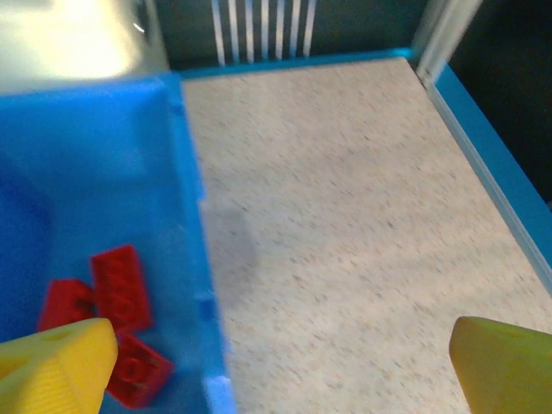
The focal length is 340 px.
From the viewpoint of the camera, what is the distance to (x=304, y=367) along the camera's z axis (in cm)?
25.0

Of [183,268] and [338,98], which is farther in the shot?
[338,98]

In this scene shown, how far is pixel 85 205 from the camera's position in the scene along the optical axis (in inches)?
11.89

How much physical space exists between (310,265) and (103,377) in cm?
21.5

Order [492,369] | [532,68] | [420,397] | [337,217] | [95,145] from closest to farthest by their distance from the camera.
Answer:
[492,369] < [420,397] < [95,145] < [337,217] < [532,68]

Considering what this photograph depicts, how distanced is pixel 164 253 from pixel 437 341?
0.233 m

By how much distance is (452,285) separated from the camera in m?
0.287

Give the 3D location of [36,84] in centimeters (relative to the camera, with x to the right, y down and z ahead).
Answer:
(-17.8, -9.3, 24.7)

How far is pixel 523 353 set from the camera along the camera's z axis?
0.068 metres

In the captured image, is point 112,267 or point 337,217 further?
point 337,217

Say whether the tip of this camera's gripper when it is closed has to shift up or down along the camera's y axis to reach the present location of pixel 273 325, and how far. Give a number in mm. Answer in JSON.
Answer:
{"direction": "down", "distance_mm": 55}

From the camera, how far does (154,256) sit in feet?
0.930

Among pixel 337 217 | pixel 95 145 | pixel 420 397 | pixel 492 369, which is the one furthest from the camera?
pixel 337 217

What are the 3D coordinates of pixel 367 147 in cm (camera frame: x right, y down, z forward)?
(9.6, -6.7, 35.9)

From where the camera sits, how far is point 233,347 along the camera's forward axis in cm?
25.4

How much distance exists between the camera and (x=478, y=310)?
277 millimetres

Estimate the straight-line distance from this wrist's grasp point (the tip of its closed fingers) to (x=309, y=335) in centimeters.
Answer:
18.1

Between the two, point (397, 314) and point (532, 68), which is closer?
point (397, 314)

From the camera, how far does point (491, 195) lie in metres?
0.343

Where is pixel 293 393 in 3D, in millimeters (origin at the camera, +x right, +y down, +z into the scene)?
(12, 132, 241)

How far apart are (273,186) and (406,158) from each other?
0.476 feet

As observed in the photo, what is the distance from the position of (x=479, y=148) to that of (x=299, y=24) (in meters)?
0.255

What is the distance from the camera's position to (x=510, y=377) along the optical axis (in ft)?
0.231

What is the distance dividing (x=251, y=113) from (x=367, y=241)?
0.190m

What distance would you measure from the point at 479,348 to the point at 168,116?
19.9 cm

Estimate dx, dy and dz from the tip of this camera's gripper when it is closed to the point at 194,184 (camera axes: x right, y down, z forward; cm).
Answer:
(-4.8, -4.9, 9.6)

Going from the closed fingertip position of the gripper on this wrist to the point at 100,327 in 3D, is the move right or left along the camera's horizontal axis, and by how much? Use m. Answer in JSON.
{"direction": "left", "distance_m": 0.047}
